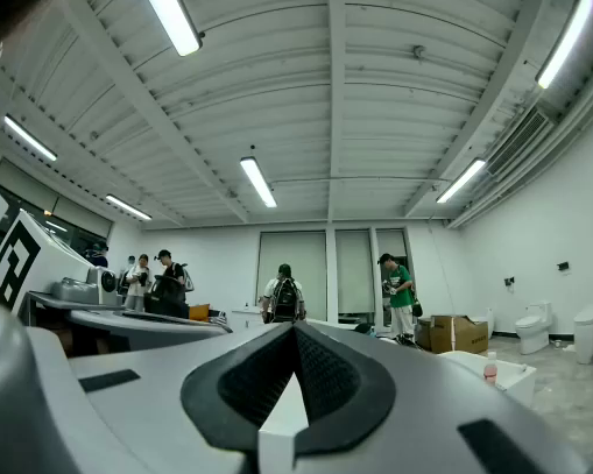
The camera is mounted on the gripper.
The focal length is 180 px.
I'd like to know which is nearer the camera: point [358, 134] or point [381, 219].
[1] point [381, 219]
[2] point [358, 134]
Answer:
[2] point [358, 134]
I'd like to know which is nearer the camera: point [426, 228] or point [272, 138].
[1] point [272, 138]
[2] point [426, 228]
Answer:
[1] point [272, 138]
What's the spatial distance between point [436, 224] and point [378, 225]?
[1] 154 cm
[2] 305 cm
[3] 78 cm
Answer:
[1] 154 cm
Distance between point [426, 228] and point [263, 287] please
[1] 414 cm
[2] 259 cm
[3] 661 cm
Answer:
[1] 414 cm
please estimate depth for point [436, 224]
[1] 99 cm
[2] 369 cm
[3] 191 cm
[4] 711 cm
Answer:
[2] 369 cm
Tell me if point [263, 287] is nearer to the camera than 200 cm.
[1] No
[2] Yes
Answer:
[1] No
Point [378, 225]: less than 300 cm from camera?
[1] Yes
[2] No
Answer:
[2] No
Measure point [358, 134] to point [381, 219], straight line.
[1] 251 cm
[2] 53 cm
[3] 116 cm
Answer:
[1] 251 cm
